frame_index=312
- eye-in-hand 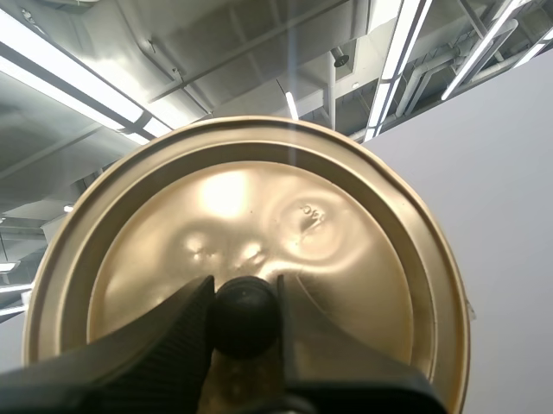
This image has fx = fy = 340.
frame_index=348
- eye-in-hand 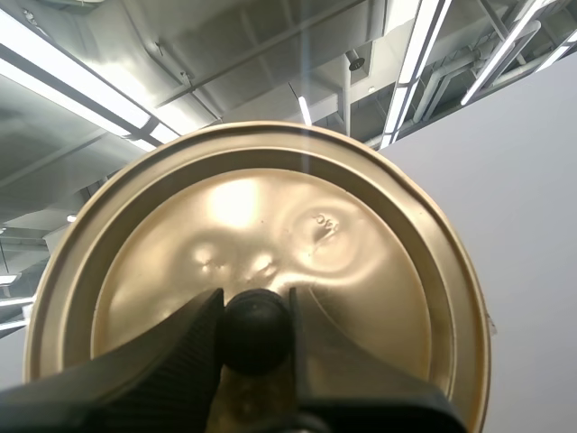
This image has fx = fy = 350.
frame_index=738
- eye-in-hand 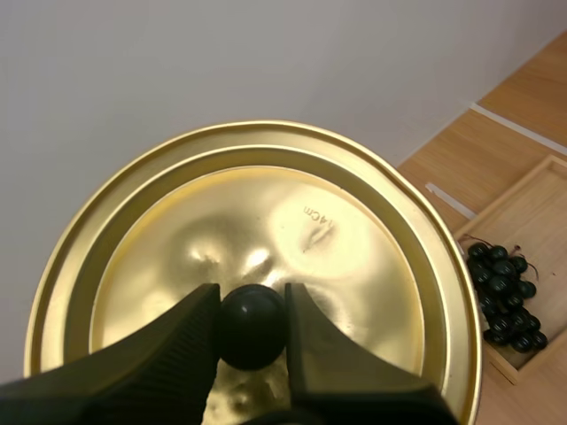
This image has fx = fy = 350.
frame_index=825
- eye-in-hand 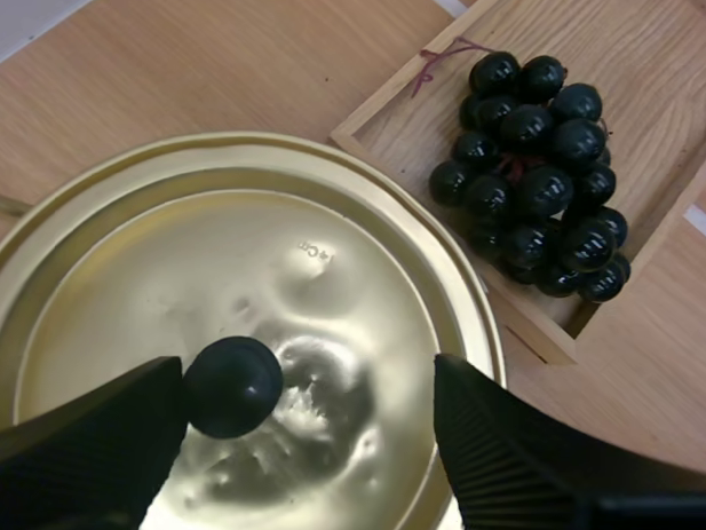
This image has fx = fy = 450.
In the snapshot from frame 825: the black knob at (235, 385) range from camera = 0.12 meters.
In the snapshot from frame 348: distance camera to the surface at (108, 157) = 2.35 meters.
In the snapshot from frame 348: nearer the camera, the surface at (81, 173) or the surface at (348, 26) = The surface at (348, 26).
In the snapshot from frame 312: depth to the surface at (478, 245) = 0.45 meters.
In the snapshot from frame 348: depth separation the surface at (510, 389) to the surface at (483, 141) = 0.13 meters.
